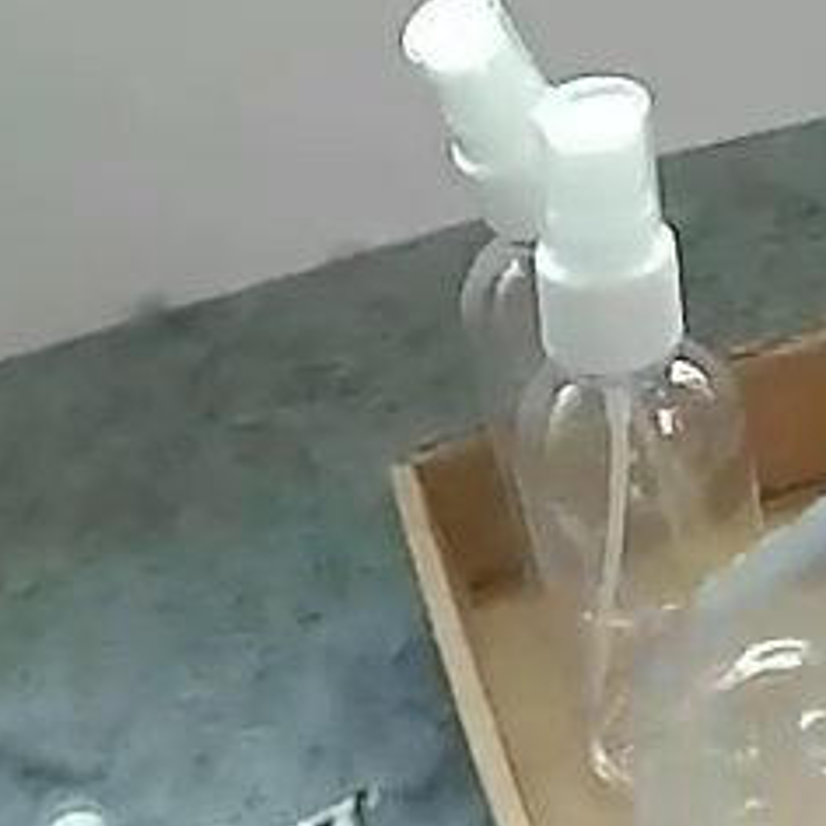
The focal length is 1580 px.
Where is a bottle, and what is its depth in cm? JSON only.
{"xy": [638, 488], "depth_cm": 25.0}
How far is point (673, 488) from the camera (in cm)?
25.1
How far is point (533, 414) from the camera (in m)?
0.259
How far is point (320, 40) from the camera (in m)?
0.445
